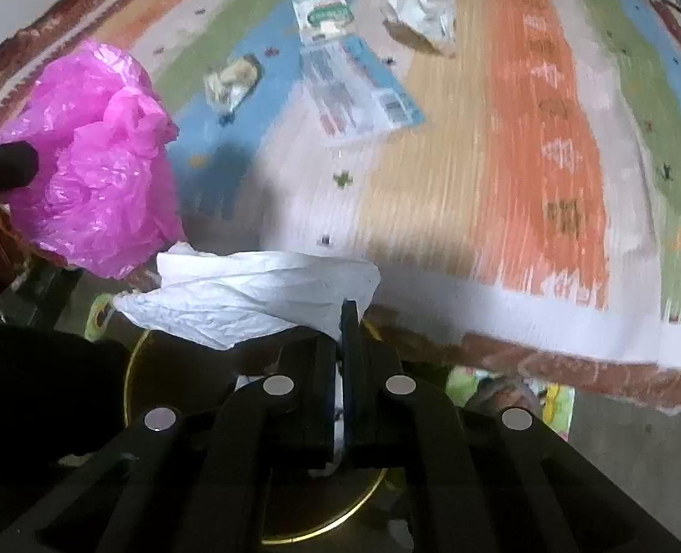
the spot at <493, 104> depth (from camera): 13.0 inches.
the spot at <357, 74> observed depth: 14.0 inches.
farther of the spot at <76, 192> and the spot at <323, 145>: The spot at <323, 145>.
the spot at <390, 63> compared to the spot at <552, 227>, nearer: The spot at <552, 227>.
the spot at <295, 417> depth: 3.0 inches.
